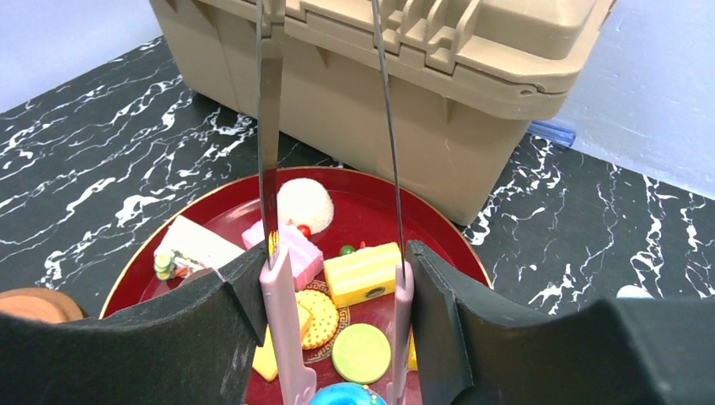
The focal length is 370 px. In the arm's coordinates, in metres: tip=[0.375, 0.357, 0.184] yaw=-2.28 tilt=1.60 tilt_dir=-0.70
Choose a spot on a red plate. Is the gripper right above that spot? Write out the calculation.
Red plate: pixel (227, 210)
Going straight down, the gripper lands at: (343, 372)
Offset right in the image ~ -0.117 m
Offset up in the image ~ 0.150 m
Image right, in the arm's axes = (cos(yaw), sin(yaw)) = (cos(-2.28), sin(-2.28)) = (-0.651, -0.759)
Image up, in the arm's axes = (-sin(yaw), cos(yaw)) = (0.759, -0.651)
Move = offset right * image right + offset up * image up = -0.117 * (-0.651, -0.759) + 0.150 * (0.759, -0.651) = (0.190, -0.009) m
New position = tip + move = (0.375, 0.357) + (0.190, -0.009) = (0.565, 0.348) m
Distance to move = sqrt(0.190**2 + (-0.009)**2) = 0.190 m
Lined up (within 0.02 m)? 0.190 >= 0.02, so no
